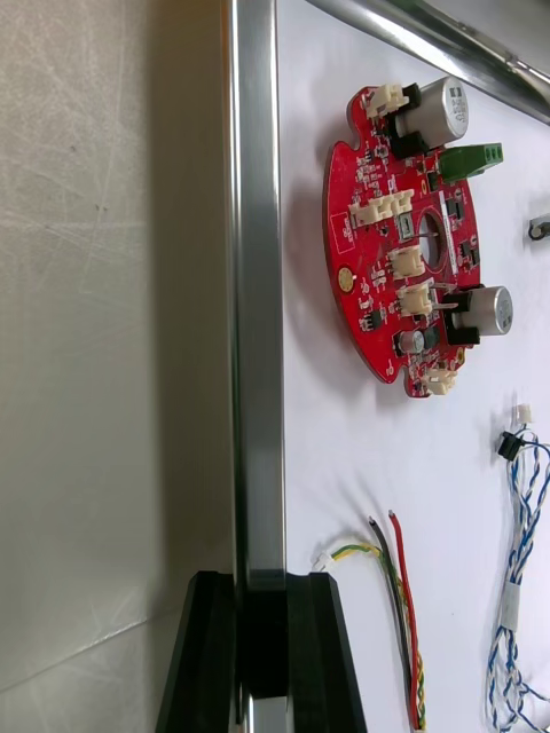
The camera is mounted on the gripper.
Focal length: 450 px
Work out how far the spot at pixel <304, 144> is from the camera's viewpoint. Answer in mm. roughly 129 millimeters
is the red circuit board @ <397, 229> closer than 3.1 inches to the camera no
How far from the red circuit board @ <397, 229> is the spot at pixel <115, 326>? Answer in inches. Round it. roughly 4 inches
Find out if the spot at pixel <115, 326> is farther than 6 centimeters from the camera yes
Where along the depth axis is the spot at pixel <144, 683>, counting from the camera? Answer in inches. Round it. roughly 4 inches
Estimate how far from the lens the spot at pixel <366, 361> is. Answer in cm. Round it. roughly 14 centimeters
